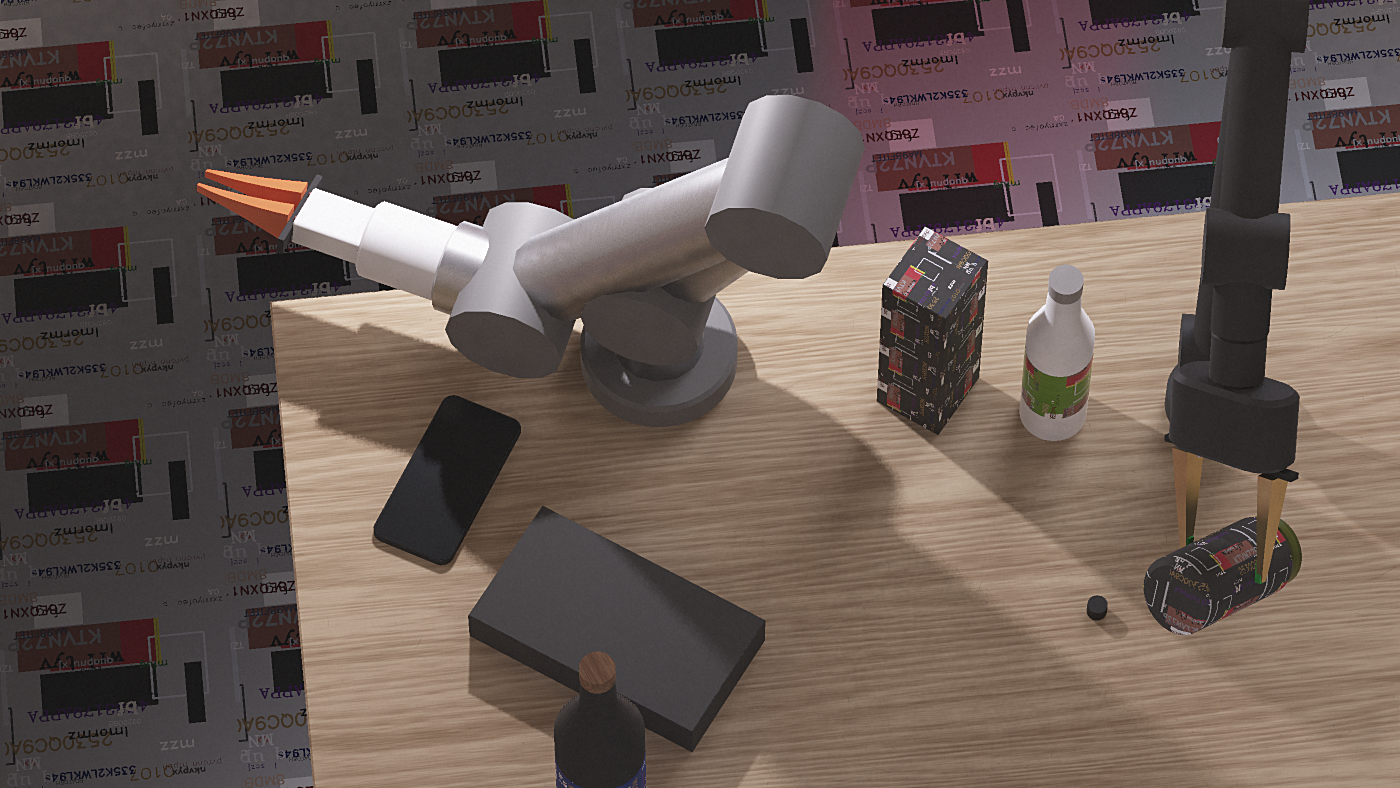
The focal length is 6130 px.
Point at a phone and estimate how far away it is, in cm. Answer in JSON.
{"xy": [447, 480], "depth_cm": 542.4}
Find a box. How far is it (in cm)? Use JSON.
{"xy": [620, 616], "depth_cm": 532.2}
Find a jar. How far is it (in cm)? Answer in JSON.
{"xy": [1217, 576], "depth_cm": 494.2}
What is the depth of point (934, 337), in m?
5.32
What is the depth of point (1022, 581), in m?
5.38
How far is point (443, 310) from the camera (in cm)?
541.1
